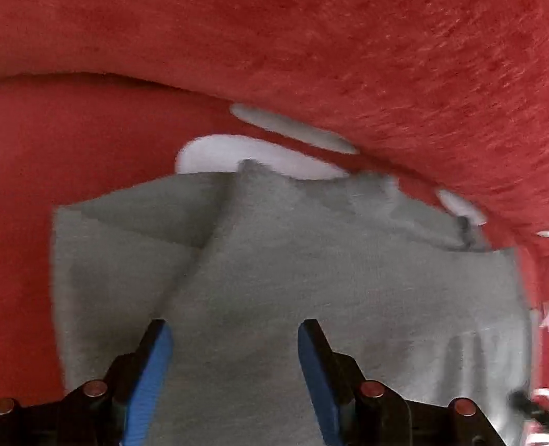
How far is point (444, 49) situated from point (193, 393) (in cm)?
17.8

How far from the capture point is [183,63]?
0.142 m

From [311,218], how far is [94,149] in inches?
4.73

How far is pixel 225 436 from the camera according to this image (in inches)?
4.32

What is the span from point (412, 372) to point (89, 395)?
6.59 inches

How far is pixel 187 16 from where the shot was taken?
10.9 centimetres

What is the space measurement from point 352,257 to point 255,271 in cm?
6.0

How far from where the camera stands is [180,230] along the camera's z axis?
136mm

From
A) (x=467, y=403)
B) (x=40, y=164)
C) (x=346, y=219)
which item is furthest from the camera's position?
(x=346, y=219)

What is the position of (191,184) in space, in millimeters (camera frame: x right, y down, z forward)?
(-38, -18, 147)

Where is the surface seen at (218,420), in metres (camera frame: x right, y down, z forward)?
(-0.021, 0.080, 0.112)

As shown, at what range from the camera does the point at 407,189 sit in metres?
0.240

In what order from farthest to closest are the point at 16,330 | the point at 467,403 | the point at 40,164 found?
the point at 40,164 → the point at 16,330 → the point at 467,403

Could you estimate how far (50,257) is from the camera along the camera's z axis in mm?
119

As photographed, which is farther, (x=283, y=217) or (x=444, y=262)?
(x=444, y=262)

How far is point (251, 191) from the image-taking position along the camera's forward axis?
15.7 cm

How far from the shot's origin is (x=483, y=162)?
0.186m

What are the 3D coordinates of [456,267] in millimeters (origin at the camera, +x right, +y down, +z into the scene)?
(149, 33, 230)

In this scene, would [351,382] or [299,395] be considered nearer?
[351,382]

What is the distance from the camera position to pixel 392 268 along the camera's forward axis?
190 mm

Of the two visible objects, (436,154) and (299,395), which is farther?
(436,154)

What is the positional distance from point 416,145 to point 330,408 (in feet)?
0.557

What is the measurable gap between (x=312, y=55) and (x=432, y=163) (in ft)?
0.431
